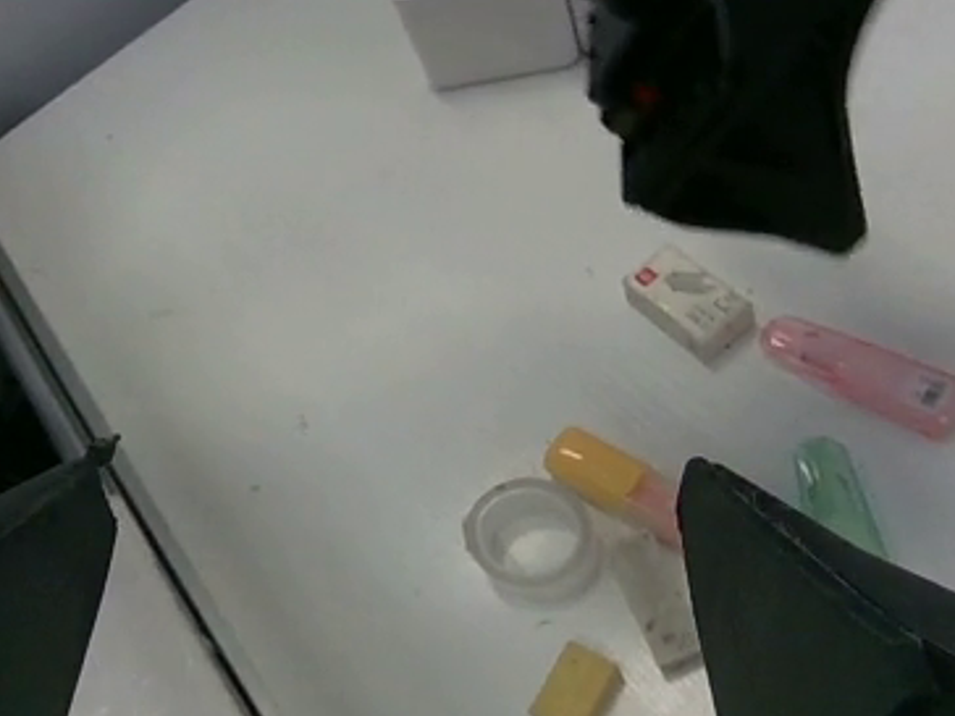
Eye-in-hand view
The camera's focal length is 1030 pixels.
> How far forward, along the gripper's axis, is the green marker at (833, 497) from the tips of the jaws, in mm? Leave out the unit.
133
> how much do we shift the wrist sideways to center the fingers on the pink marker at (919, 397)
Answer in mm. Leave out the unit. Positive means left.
-198
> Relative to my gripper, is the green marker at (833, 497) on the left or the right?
right
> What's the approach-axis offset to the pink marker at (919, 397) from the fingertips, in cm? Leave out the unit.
16.8
